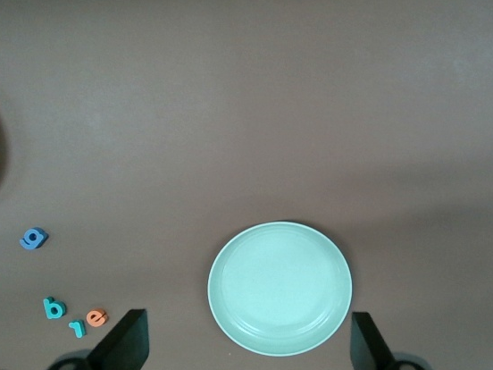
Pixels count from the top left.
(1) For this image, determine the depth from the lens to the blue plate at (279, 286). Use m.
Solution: 0.495 m
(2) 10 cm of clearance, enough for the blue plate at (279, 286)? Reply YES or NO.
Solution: NO
